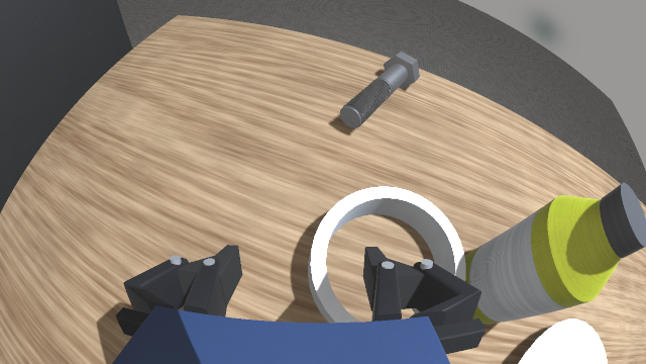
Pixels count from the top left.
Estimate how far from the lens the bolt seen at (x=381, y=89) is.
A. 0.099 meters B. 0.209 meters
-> B
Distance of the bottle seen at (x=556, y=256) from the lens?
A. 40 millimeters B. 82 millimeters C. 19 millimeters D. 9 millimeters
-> B
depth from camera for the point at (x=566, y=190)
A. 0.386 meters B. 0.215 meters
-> B
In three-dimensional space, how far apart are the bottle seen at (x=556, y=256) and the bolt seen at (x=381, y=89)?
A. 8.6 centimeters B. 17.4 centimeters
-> B
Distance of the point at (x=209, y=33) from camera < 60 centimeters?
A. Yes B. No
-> A
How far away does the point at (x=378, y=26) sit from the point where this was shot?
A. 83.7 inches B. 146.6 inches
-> A
